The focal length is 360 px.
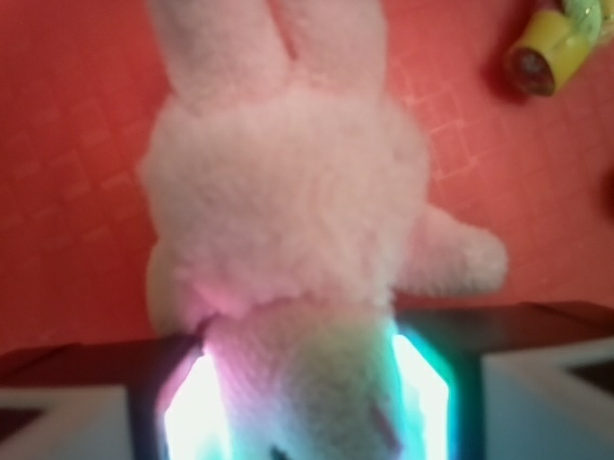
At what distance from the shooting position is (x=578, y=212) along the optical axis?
76 mm

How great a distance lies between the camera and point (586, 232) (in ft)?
0.251

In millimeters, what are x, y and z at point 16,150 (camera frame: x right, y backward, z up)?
(-59, -68, 16)

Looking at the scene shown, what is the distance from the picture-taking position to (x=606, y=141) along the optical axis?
75 millimetres

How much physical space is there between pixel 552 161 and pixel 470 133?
0.066 ft

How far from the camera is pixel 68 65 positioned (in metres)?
0.067

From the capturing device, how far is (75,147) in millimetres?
69

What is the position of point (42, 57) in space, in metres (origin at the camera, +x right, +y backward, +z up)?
(-0.053, -0.067, 0.035)

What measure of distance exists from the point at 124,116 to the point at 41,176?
0.069 ft

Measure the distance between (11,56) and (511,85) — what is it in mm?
104

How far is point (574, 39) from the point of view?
0.059 metres

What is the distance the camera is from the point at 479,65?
0.237 feet

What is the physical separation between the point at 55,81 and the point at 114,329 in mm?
52

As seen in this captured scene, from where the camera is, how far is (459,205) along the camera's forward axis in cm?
7.4

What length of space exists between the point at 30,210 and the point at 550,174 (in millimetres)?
110

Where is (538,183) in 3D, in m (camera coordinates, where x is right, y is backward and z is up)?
(0.050, -0.075, 0.010)

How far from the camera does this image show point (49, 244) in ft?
0.228
